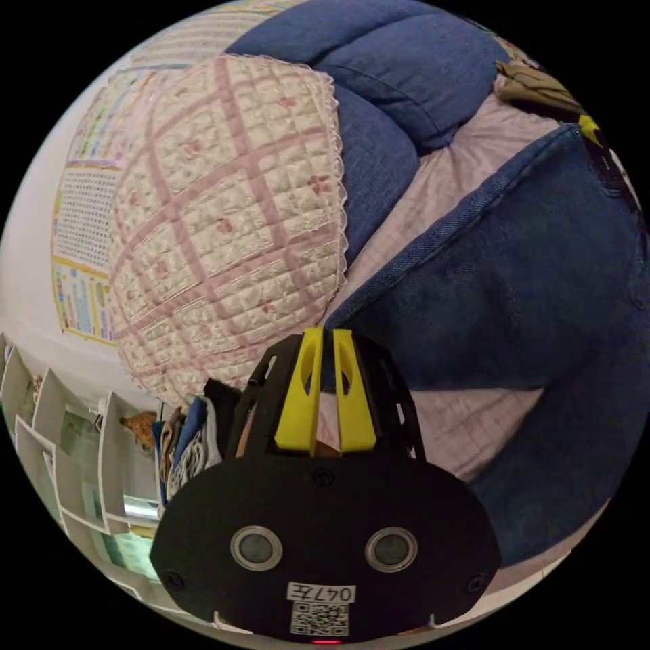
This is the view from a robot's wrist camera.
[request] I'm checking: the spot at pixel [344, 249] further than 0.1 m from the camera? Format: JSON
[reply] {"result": true}
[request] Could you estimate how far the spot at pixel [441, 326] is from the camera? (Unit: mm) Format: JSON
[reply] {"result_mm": 230}
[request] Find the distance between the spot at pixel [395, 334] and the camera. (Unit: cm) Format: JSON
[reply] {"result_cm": 28.4}
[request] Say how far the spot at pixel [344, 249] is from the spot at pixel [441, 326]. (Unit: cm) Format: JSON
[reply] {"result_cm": 21.0}
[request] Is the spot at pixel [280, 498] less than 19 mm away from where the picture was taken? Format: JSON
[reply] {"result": false}
